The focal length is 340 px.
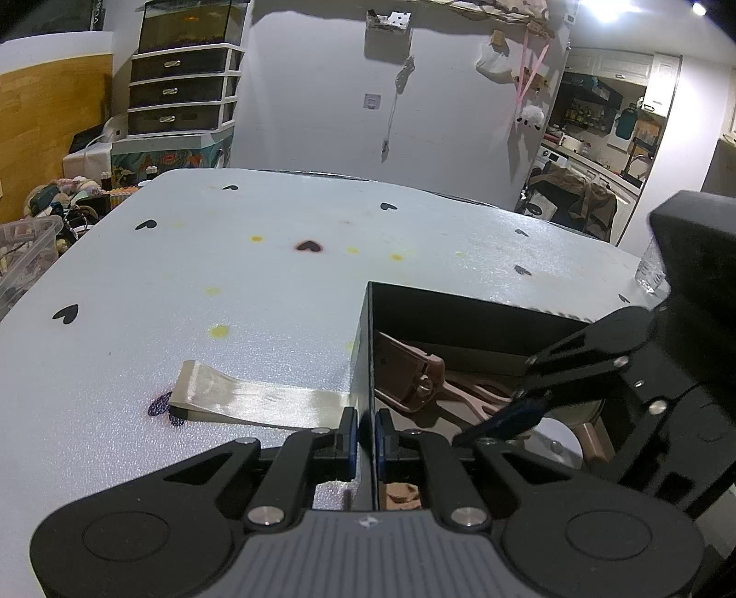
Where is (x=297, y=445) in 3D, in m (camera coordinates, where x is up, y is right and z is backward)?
(-0.030, -0.019, -0.090)

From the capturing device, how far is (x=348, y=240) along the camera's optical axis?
0.399 m

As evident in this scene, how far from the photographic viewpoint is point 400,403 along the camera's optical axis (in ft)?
0.733

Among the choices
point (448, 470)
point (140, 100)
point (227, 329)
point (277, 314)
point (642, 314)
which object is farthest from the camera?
point (140, 100)

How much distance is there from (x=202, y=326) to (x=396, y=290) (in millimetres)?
154

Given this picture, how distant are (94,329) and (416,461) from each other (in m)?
0.275

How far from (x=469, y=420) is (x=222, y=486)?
19.4 centimetres

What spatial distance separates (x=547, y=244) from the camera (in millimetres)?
561

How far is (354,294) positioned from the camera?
12.62 inches

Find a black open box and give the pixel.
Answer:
(460, 312)

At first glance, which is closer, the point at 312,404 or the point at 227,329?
the point at 312,404

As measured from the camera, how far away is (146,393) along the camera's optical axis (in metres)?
0.193

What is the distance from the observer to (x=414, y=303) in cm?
22.1

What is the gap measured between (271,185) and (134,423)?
44.7cm

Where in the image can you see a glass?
[651, 272]

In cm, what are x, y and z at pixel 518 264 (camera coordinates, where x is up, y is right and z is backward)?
(10.3, 21.9, -45.8)

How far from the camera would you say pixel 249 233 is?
1.219 ft

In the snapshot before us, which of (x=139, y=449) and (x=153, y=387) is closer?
(x=139, y=449)

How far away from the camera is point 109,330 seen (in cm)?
22.2
